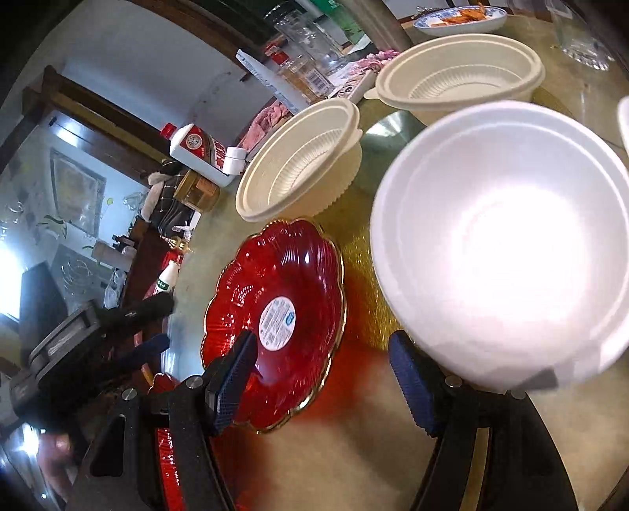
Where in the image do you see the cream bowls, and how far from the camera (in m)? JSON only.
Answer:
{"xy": [302, 157], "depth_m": 0.260}

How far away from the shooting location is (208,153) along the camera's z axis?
0.379 meters

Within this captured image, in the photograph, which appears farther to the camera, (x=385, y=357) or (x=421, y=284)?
(x=385, y=357)

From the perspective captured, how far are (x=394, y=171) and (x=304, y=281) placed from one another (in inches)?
3.88

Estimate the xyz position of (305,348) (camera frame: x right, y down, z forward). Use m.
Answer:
(-0.010, 0.052, 0.156)

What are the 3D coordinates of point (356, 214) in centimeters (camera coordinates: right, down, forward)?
(2.8, -4.5, 19.1)

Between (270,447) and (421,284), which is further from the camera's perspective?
(270,447)

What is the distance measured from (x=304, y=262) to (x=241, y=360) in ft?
0.298

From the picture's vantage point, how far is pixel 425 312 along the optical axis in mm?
80

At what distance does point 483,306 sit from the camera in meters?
0.106

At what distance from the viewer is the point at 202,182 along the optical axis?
0.418 meters

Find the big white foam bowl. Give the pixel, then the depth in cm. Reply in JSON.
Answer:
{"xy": [499, 244], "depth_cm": 11.0}

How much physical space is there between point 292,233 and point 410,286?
0.110 meters

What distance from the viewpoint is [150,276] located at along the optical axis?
106.5 cm

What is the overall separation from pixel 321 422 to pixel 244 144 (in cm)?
45.9

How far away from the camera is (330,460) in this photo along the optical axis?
0.144 meters

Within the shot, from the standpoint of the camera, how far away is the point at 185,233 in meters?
0.549

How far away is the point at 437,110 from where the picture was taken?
0.109m

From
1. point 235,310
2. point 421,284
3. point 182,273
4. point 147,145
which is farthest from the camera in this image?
point 147,145
